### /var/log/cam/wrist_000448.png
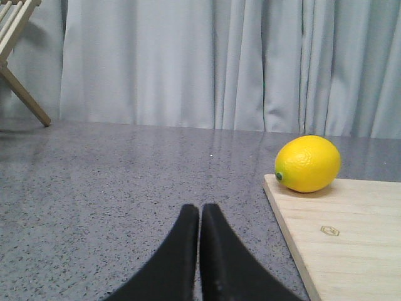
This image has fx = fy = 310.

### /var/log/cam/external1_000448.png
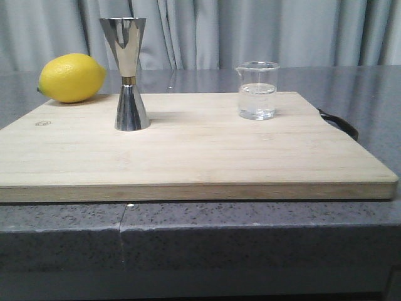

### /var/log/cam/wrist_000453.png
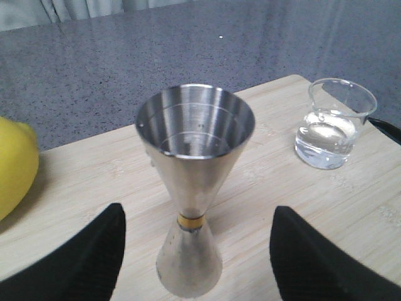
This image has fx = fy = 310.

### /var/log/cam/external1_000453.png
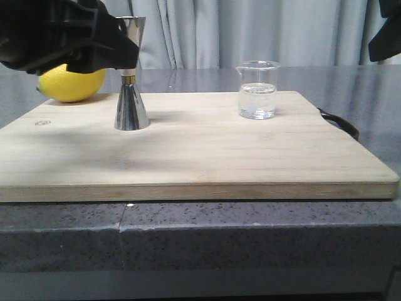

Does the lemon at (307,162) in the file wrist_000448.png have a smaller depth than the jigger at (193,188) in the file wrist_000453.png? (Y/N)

N

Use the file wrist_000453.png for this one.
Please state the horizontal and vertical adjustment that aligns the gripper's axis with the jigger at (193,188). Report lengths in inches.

left 0.1 inches; up 0.5 inches

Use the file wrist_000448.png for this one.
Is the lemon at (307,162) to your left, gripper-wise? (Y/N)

N

